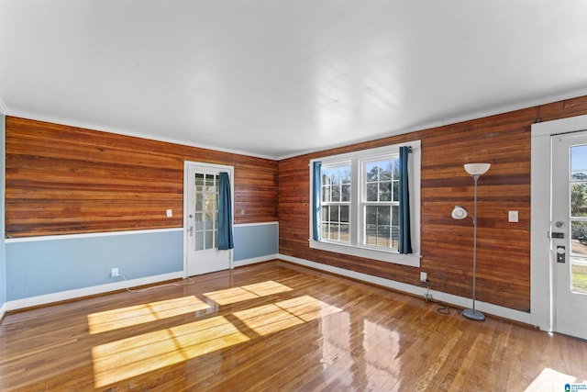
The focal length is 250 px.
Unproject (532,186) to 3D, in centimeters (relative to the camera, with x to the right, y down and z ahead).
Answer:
(264, -10, 280)

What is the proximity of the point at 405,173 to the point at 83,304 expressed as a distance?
4.86 metres

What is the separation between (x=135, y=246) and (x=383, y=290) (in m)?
4.05

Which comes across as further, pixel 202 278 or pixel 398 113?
pixel 202 278

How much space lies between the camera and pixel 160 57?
6.44ft

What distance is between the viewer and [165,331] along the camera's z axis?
106 inches

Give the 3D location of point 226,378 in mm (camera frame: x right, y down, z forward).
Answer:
(-528, 1429, 1988)

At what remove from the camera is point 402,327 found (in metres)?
2.82

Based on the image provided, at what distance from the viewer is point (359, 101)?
2807 millimetres

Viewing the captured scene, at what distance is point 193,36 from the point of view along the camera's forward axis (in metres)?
1.70

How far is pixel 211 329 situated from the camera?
2760 mm

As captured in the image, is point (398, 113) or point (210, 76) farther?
point (398, 113)

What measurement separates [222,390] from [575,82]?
13.2 feet

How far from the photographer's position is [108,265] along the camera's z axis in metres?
3.86

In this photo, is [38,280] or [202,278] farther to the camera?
[202,278]

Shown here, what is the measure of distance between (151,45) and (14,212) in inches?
125

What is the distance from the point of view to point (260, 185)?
5.84 metres

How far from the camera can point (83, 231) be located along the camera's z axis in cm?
367

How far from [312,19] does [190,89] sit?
1.53 m

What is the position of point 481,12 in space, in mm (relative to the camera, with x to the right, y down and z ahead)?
(1103, -1073, 1485)

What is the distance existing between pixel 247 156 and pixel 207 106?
2.62m

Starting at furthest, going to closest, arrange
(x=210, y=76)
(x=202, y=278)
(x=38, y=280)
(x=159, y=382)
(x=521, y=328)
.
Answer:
(x=202, y=278), (x=38, y=280), (x=521, y=328), (x=210, y=76), (x=159, y=382)

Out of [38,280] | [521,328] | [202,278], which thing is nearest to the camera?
[521,328]
